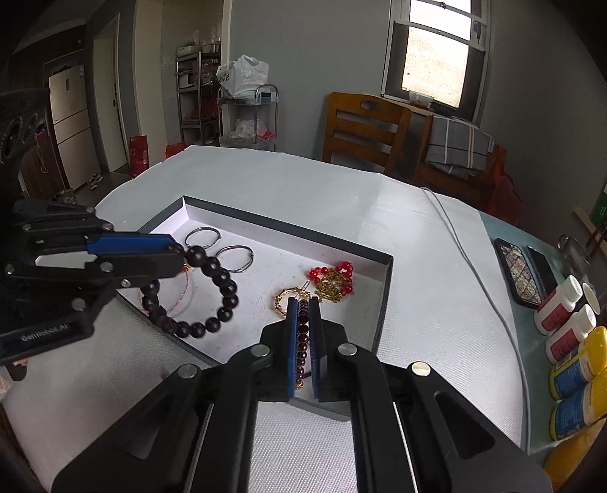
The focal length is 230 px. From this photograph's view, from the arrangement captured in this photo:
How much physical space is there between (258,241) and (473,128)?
3.484ft

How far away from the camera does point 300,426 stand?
146mm

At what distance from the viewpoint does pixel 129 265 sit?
0.099 m

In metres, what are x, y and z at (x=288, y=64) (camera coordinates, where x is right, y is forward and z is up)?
(-0.062, 0.953, 0.977)

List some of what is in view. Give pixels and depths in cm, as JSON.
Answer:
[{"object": "tray", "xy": [288, 228], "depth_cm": 27.1}]

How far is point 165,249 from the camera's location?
0.432 feet

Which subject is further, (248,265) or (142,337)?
(248,265)

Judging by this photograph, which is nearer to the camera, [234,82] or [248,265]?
[248,265]

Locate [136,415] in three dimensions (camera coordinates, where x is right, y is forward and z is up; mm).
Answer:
(-47, 41, -48)

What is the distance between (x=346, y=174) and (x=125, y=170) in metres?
3.134

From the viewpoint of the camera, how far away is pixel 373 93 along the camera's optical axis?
3.151 ft

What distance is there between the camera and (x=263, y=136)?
1127 mm

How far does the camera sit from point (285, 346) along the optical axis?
0.083 m

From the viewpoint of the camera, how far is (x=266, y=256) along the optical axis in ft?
0.924

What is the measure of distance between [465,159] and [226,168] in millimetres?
974

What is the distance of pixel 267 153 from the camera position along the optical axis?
21.94 inches

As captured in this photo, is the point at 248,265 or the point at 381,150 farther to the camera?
the point at 381,150

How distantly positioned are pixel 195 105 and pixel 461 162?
246.9cm
